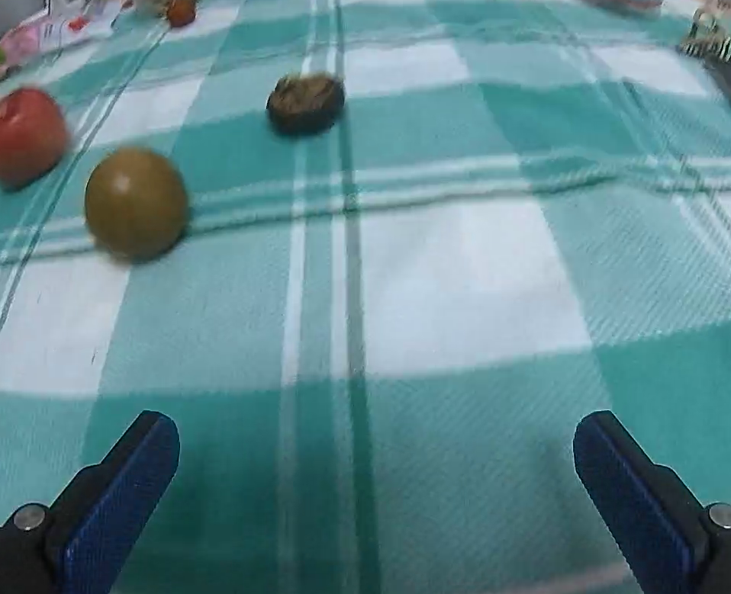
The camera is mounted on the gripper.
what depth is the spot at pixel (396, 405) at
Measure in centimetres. 14.2 cm
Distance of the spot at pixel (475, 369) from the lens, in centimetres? 14.7 cm
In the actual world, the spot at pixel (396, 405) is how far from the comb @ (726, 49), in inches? 15.7 in
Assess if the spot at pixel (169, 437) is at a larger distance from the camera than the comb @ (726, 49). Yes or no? No
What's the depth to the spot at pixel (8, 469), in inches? 5.3 in
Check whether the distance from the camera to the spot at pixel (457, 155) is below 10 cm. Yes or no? No
